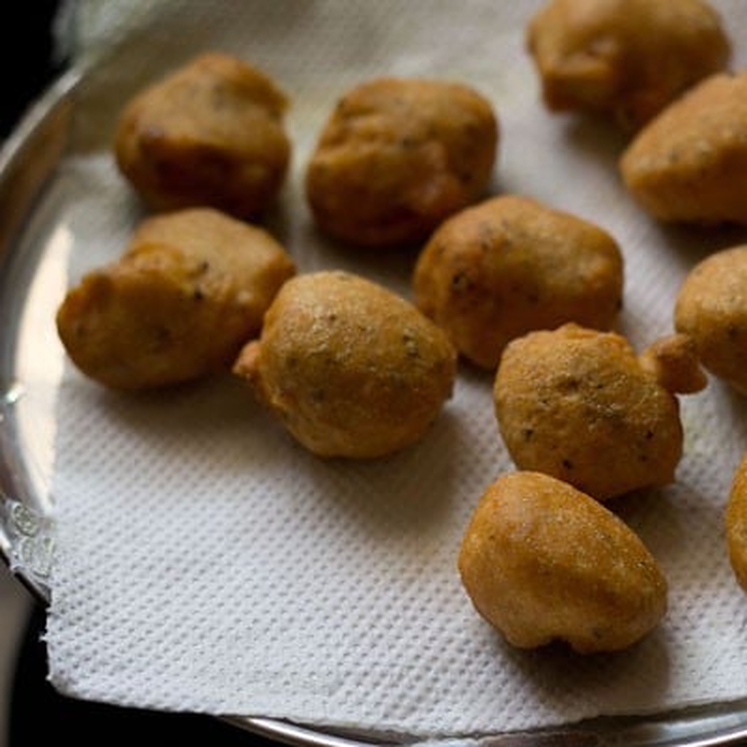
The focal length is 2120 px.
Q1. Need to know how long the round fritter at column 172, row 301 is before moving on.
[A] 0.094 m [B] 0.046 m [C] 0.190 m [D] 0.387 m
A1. [B]

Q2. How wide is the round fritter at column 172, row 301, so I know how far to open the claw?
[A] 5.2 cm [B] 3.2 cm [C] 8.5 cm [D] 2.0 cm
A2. [B]

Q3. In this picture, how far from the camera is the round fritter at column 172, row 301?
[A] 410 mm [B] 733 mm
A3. [A]

